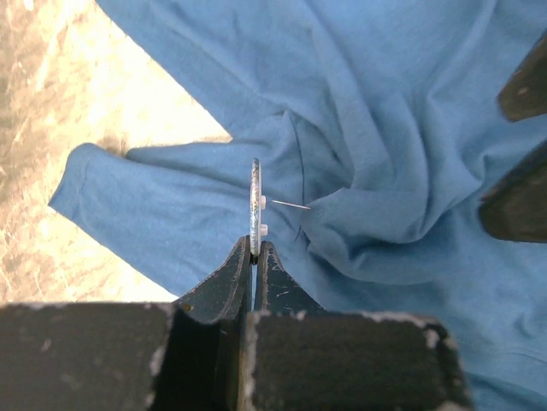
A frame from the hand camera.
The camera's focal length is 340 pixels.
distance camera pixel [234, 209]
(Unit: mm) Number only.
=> 205
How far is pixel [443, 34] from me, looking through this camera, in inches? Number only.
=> 8.2
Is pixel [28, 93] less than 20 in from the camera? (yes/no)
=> Yes
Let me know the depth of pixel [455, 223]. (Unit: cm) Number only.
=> 20.0
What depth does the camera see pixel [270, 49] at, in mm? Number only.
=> 223
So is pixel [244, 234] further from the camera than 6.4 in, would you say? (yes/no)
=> Yes
